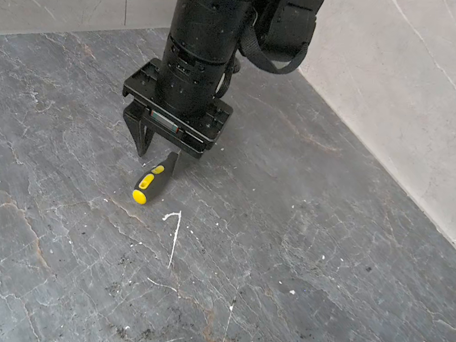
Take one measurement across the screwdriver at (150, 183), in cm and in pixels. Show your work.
Actual span ≈ 6.8 cm
Edges: (134, 199), (176, 161)
Span in pixels = √((176 − 134)² + (199 − 161)²) = 57 px
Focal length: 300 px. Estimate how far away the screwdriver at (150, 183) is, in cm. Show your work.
Distance from the camera = focal length × actual span ÷ span in pixels = 300 × 6.8 ÷ 57 = 35.8 cm
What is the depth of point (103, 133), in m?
0.39
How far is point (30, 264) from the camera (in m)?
0.28
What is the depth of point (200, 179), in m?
0.39
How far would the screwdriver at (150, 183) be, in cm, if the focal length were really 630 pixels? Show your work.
Distance from the camera = focal length × actual span ÷ span in pixels = 630 × 6.8 ÷ 57 = 75.2 cm
